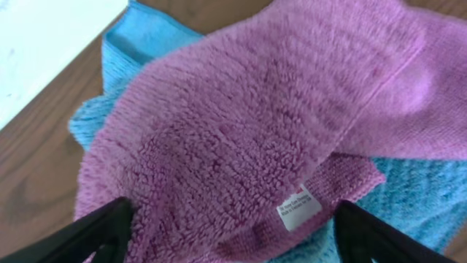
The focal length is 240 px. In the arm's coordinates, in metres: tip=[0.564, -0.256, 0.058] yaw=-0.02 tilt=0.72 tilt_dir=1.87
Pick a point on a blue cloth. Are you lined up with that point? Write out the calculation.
Blue cloth: at (419, 201)
Spot straight below the gripper: (230, 217)
Offset right in the picture ≈ 0.078 m
Offset up in the picture ≈ 0.007 m
Picture right, in the arm's axes = (cos(yaw), sin(yaw)) = (cos(-0.02), sin(-0.02)) = (1.000, -0.020)
Picture up, in the arm's axes = (-sin(yaw), cos(yaw)) = (0.020, 1.000)
Move = offset right * picture right + offset up * picture up = 0.078 * (1.000, -0.020) + 0.007 * (0.020, 1.000) = (0.078, 0.005) m
Goal = tip + move = (0.564, -0.256) + (0.078, 0.005) = (0.642, -0.251) m
Distance to move = sqrt(0.078^2 + 0.005^2) = 0.078 m
Lined up (within 0.02 m)? 0.078 >= 0.02, so no
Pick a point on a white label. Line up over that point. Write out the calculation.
White label: at (300, 207)
Spot straight below the gripper: (230, 217)
Offset right in the picture ≈ 0.027 m
Offset up in the picture ≈ 0.005 m
Picture right, in the arm's axes = (cos(yaw), sin(yaw)) = (cos(-0.02), sin(-0.02)) = (1.000, -0.020)
Picture up, in the arm's axes = (-sin(yaw), cos(yaw)) = (0.020, 1.000)
Move = offset right * picture right + offset up * picture up = 0.027 * (1.000, -0.020) + 0.005 * (0.020, 1.000) = (0.027, 0.004) m
Goal = tip + move = (0.564, -0.256) + (0.027, 0.004) = (0.591, -0.252) m
Distance to move = sqrt(0.027^2 + 0.004^2) = 0.027 m
Lined up already (within 0.02 m)? 0.027 >= 0.02, so no
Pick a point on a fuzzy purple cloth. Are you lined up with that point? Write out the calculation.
Fuzzy purple cloth: at (245, 116)
Spot straight below the gripper: (230, 217)
Offset right in the picture ≈ 0.007 m
Offset up in the picture ≈ 0.040 m
Picture right, in the arm's axes = (cos(yaw), sin(yaw)) = (cos(-0.02), sin(-0.02)) = (1.000, -0.020)
Picture up, in the arm's axes = (-sin(yaw), cos(yaw)) = (0.020, 1.000)
Move = offset right * picture right + offset up * picture up = 0.007 * (1.000, -0.020) + 0.040 * (0.020, 1.000) = (0.008, 0.040) m
Goal = tip + move = (0.564, -0.256) + (0.008, 0.040) = (0.572, -0.216) m
Distance to move = sqrt(0.008^2 + 0.040^2) = 0.041 m
Lined up (within 0.02 m)? 0.041 >= 0.02, so no
